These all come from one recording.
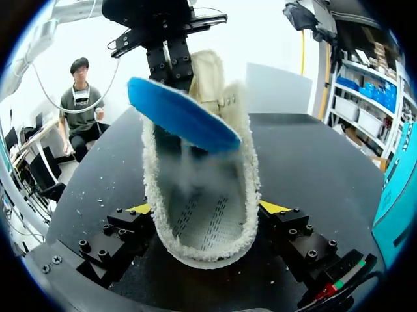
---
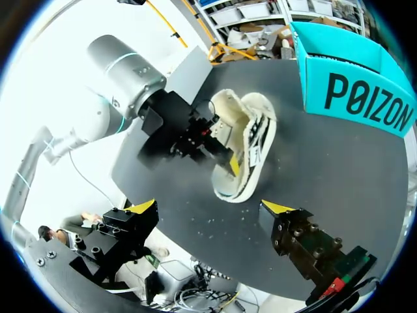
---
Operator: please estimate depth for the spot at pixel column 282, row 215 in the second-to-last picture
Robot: Roughly 2.7 inches
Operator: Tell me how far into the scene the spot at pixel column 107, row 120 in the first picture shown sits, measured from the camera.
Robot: Roughly 54.5 inches
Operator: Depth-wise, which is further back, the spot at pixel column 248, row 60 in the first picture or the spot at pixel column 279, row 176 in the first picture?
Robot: The spot at pixel column 248, row 60 in the first picture
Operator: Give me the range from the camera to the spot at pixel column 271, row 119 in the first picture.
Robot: Roughly 12.9 inches
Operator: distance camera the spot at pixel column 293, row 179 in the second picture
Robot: Roughly 9.1 inches
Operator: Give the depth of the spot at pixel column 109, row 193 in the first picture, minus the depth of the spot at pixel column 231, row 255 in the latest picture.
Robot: -3.8 inches
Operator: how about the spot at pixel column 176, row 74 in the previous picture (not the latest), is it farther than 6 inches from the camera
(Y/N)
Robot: N
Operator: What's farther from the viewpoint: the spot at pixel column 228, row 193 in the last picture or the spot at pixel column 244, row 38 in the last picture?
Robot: The spot at pixel column 244, row 38 in the last picture
